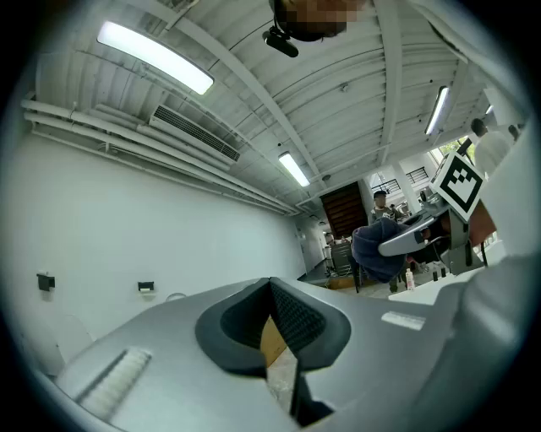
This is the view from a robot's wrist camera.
From the viewpoint, the spot at x=268, y=184 is farther than the spot at x=237, y=172 by approximately 0.63 metres.
In the comparison between the spot at x=210, y=288 and the spot at x=308, y=230, the closer to the camera is the spot at x=210, y=288.
The nearer to the camera, of the spot at x=192, y=137 and the spot at x=255, y=147, is the spot at x=192, y=137.
The range from the camera to the spot at x=239, y=219 is 2.51 metres.
